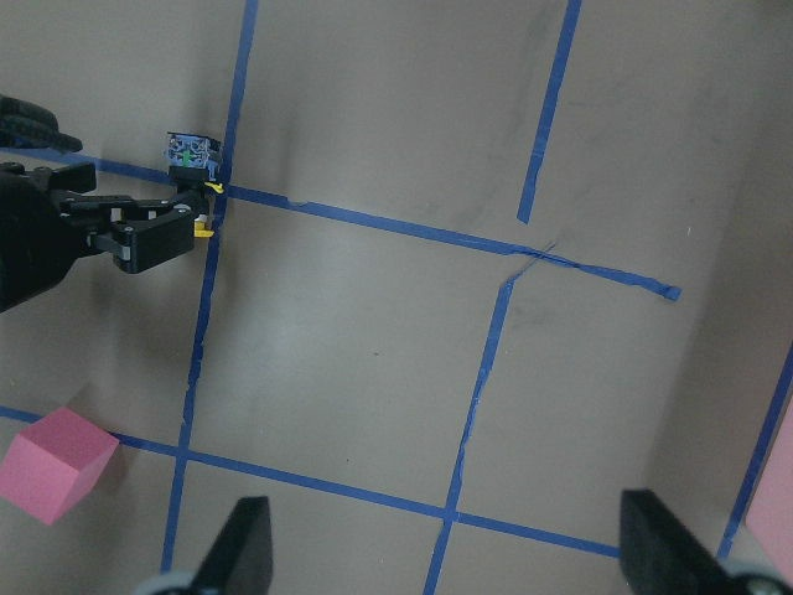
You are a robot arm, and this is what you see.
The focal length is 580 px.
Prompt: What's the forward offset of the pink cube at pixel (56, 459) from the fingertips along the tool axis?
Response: 290 millimetres

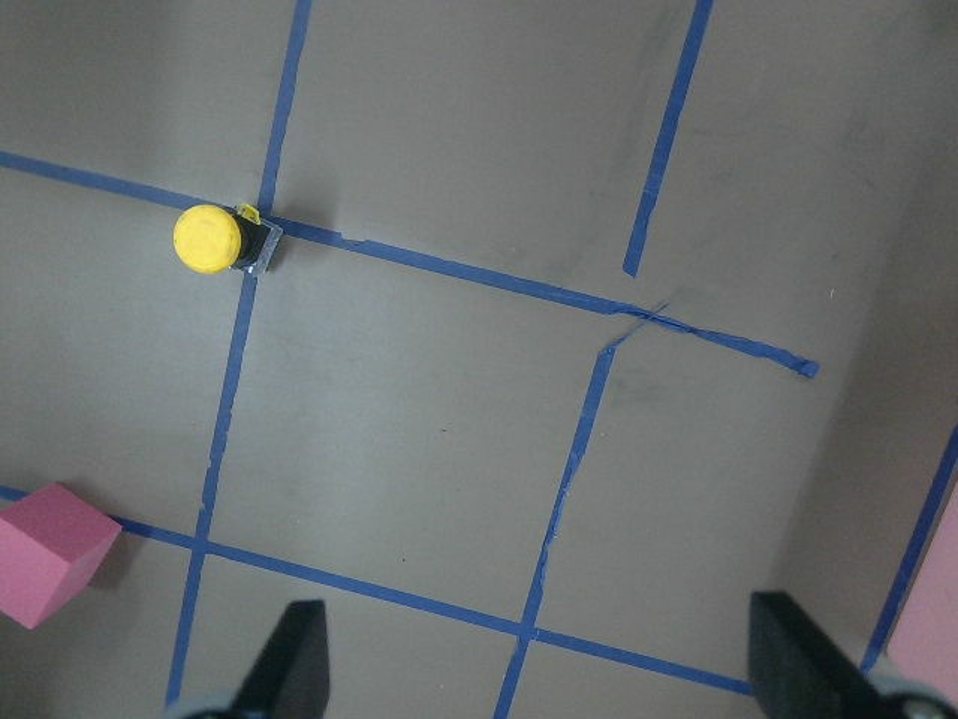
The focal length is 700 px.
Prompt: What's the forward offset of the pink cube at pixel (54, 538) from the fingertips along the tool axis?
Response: 290 millimetres

